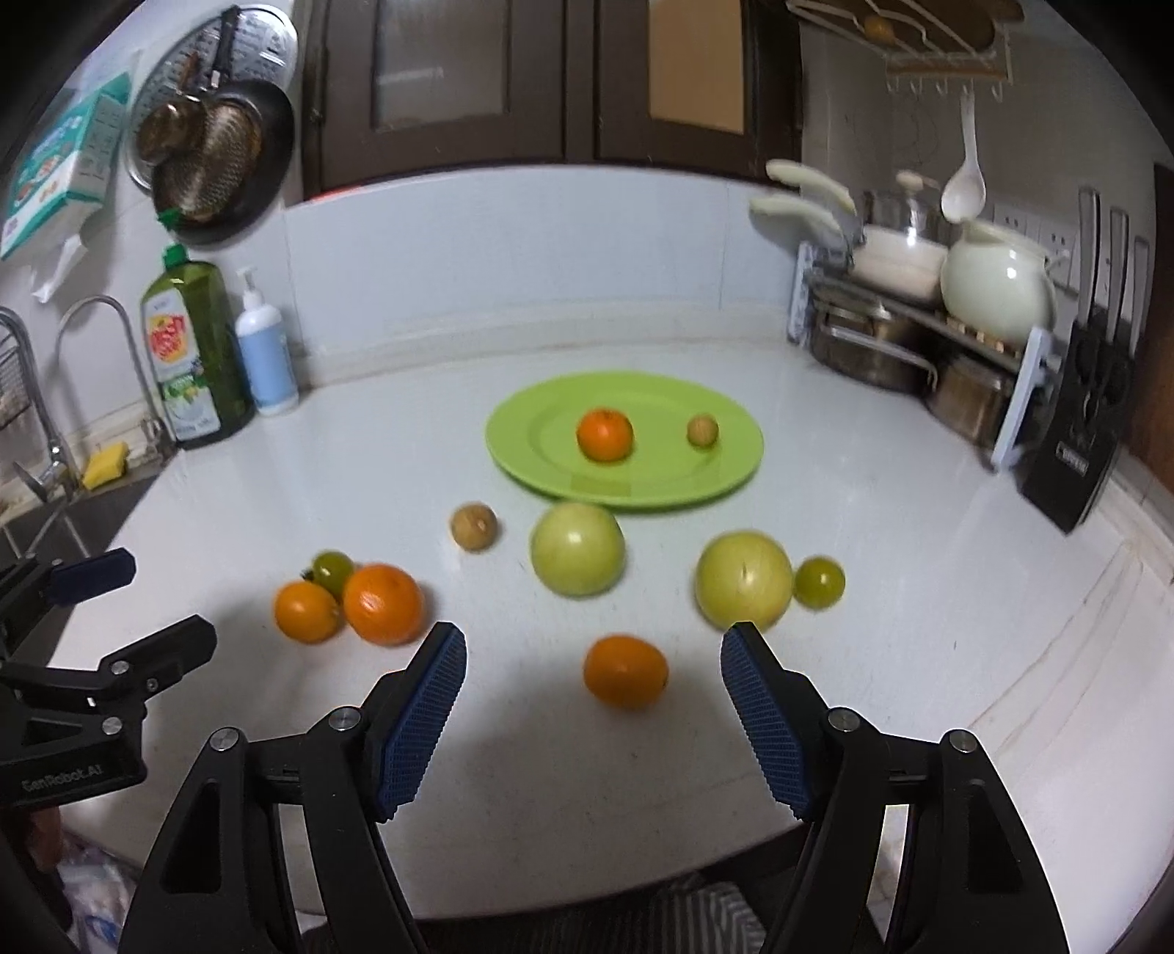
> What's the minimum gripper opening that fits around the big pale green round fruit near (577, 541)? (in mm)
Approx. 47 mm
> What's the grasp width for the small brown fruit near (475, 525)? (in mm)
Approx. 28 mm
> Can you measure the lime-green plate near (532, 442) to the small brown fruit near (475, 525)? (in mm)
Approx. 119 mm
